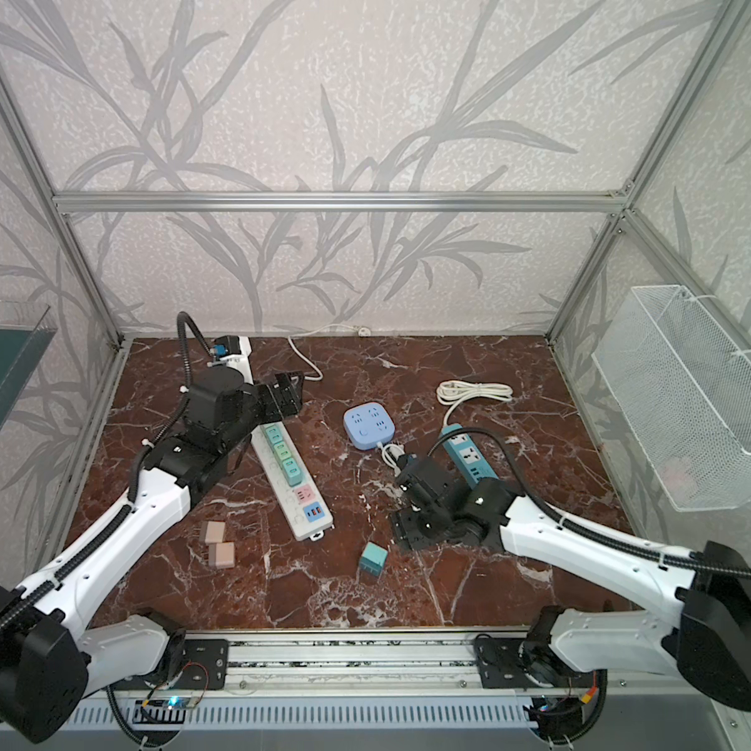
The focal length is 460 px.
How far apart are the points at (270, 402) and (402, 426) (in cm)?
47.0
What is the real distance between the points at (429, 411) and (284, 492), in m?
0.403
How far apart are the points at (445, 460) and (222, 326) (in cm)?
68.6
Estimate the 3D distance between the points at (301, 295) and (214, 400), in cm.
68.6
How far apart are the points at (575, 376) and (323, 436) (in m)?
0.700
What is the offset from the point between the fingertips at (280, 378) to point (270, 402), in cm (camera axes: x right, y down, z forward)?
-0.6, 3.4, -10.1
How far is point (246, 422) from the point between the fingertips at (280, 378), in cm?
15.1
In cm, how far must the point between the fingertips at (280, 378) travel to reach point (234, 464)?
17.1
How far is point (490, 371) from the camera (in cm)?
118.0
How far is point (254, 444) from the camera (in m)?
1.006
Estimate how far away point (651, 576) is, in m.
0.447
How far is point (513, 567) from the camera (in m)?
0.864
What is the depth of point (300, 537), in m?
0.876
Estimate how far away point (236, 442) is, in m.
0.641
